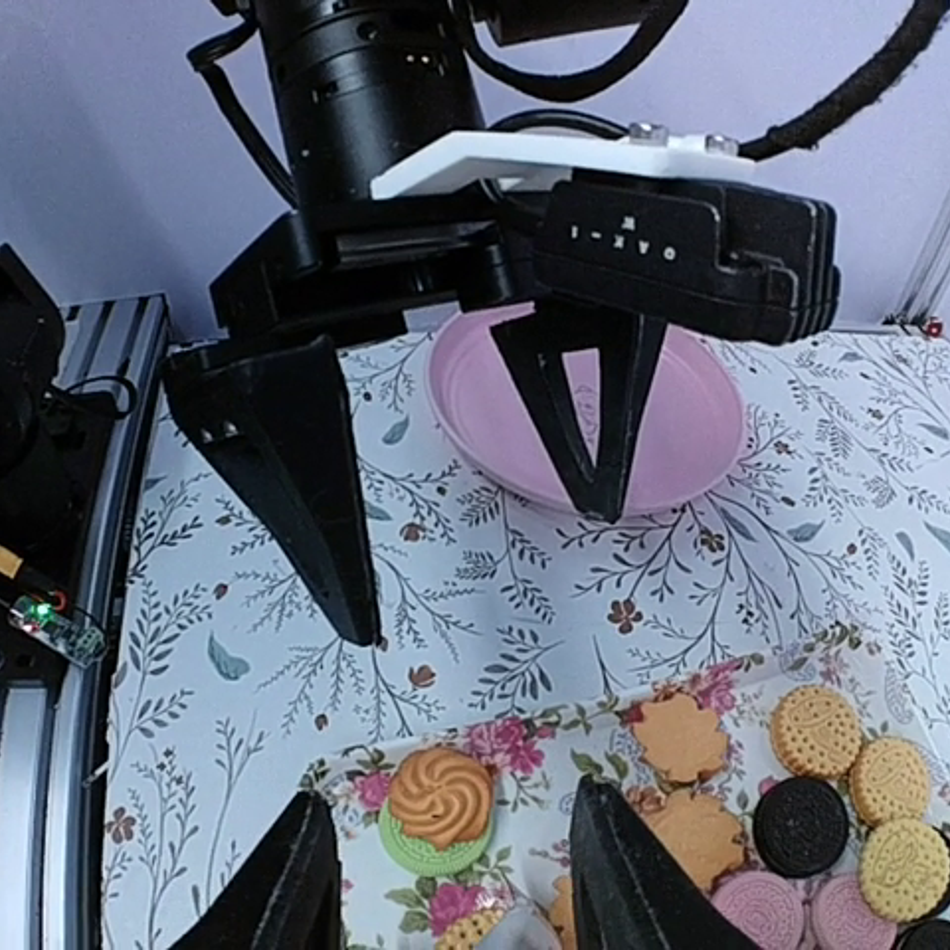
Input: Would shifting the gripper slightly rightward, as seen by the camera, bring it nearer to the swirl cookie at (814, 727)?
a) no b) yes
Output: b) yes
Input: Turning the photo 90 degrees so its right edge becomes the bottom, would the tan flower-shaped cookie at (683, 741) be above or below the gripper?
a) above b) below
Output: b) below
Input: Suppose the tan flower-shaped cookie at (683, 741) were carried across to the other side of the gripper. Would the gripper then be to the right of it, as the camera sees it?
a) no b) yes
Output: b) yes
Input: Because of the swirl cookie at (814, 727), which side of the frame is the safe lane, right or left?
a) right b) left
Output: b) left
